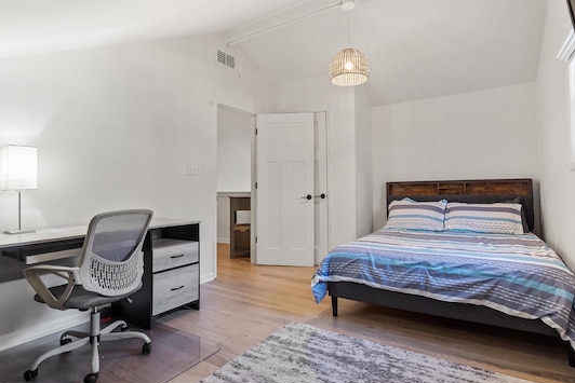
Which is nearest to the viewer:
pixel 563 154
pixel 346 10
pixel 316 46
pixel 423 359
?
pixel 423 359

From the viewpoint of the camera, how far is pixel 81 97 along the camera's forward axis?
8.25 ft

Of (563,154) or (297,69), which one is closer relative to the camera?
(563,154)

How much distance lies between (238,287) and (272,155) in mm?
1788

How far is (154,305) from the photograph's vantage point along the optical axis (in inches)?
96.2

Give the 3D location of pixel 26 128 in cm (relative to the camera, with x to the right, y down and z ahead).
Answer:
(-176, -42, 224)

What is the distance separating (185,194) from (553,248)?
3.43 metres

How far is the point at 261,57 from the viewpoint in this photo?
4.30 metres

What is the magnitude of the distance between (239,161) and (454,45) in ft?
12.6

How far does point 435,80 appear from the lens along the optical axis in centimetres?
413

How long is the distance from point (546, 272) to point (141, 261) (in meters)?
2.40

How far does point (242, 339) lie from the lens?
7.43ft

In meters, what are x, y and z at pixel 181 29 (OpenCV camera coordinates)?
(-0.96, -1.46, 2.97)

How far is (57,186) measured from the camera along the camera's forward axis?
2401 millimetres

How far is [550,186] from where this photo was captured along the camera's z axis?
310 cm

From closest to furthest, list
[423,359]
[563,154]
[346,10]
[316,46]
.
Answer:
[423,359] → [563,154] → [346,10] → [316,46]

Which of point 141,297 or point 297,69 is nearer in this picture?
point 141,297

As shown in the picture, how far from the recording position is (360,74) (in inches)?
118

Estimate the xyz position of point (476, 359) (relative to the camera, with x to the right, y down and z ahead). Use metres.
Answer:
(1.09, 0.97, 1.99)

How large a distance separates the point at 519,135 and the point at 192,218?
12.6ft

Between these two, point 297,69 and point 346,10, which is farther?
point 297,69

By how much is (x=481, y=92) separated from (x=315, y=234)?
2.73 metres

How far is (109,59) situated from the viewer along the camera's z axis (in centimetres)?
269
